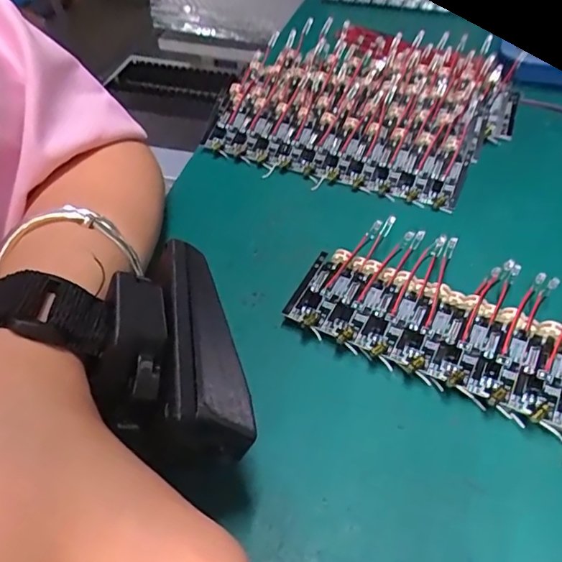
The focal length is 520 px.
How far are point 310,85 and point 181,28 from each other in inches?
35.42

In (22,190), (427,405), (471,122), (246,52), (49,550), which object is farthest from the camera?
(246,52)

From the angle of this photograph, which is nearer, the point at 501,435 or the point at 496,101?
the point at 501,435

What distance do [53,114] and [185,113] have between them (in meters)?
0.852

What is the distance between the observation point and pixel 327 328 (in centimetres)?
22.4

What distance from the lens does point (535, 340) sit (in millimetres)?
213

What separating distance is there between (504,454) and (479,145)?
21.2 cm

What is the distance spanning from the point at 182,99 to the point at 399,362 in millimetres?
943

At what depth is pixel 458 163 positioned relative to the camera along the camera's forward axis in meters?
0.306

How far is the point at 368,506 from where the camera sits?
18.1 centimetres

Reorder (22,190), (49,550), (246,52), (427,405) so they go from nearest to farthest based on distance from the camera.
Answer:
(49,550)
(427,405)
(22,190)
(246,52)

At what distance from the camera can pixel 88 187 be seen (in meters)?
0.234

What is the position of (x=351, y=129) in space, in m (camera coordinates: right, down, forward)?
(0.044, -0.095, 0.325)

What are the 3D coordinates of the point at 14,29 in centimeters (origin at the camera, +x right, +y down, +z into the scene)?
(-11.2, -10.6, 21.8)

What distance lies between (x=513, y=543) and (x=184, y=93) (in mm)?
1011

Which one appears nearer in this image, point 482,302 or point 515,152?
point 482,302

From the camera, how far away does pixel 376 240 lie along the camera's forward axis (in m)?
0.254

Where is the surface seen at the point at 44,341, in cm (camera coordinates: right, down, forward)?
(-6.1, 1.5, 13.3)

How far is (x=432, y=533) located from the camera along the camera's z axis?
0.176 meters

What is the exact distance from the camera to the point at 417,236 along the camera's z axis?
0.827 ft

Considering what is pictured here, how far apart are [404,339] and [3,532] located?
0.529 feet

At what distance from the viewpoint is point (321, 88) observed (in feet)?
1.153

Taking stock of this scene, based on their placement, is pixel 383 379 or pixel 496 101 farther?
pixel 496 101
